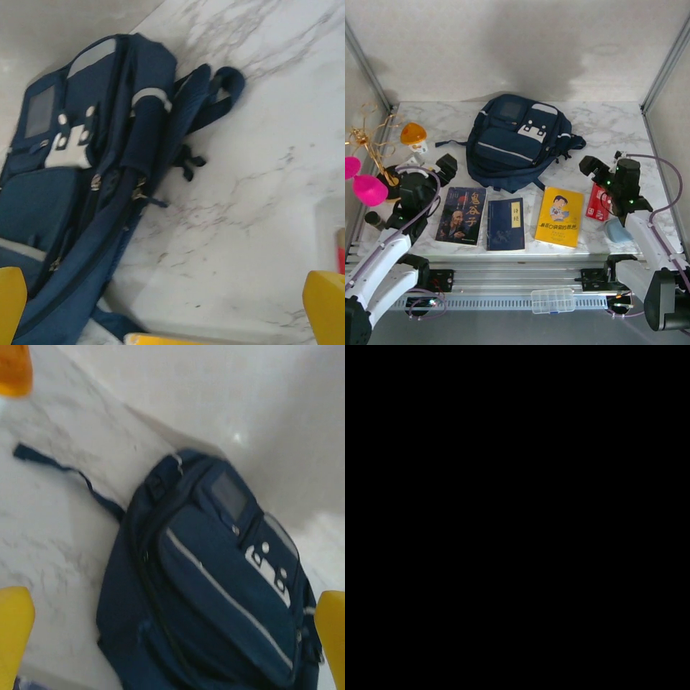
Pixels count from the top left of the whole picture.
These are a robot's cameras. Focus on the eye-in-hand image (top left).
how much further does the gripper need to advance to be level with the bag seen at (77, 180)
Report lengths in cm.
20.6 cm
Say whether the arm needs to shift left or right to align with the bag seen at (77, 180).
Left
